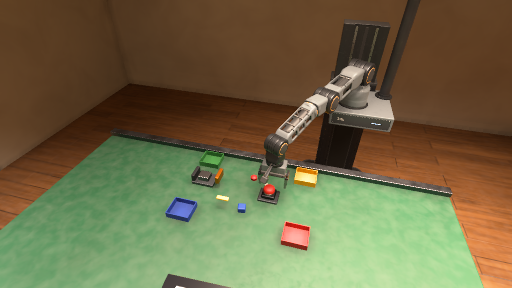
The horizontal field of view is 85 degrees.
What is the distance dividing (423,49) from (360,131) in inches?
59.62

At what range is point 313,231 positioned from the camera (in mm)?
1059

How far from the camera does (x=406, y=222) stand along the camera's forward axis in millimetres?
1098

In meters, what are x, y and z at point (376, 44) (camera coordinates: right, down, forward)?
(0.624, -0.515, 1.440)

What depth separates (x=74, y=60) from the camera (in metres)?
2.892

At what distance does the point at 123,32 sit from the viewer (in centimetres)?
334.6

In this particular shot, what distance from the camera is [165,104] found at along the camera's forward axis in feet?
10.896

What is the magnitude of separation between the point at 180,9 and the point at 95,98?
1.423 m

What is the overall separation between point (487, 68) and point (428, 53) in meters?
0.541

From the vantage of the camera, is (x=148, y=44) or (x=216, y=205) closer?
(x=216, y=205)

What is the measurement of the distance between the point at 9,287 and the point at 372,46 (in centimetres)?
177.6

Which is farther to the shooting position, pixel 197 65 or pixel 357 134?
pixel 197 65

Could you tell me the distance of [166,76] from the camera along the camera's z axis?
3.555 metres

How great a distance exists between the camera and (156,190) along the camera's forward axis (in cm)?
121.6

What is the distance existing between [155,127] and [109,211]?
191.8cm

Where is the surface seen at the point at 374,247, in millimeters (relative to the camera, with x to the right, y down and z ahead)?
(429, 375, 1008)

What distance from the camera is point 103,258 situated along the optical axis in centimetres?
96.0

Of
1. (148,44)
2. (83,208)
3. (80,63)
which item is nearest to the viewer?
(83,208)

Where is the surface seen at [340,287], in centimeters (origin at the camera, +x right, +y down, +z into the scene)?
(27.1, 46.0, 89.2)

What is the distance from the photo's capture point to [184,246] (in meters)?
1.001

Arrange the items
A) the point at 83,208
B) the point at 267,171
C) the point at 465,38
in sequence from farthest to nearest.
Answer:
1. the point at 465,38
2. the point at 83,208
3. the point at 267,171

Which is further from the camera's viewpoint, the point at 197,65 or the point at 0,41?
the point at 197,65

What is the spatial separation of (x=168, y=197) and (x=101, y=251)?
30.7 centimetres
